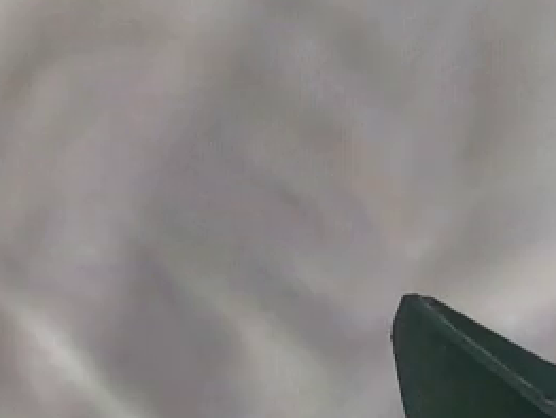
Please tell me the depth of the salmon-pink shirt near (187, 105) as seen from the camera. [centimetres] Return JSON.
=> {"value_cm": 19.6}
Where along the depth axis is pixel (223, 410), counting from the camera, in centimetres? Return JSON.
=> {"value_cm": 22.5}
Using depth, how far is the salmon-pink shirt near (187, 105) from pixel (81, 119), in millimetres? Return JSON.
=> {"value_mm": 26}
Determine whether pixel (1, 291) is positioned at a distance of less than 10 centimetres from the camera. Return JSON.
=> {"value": false}
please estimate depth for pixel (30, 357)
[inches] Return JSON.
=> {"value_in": 8.5}
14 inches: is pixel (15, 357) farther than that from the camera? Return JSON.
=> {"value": false}
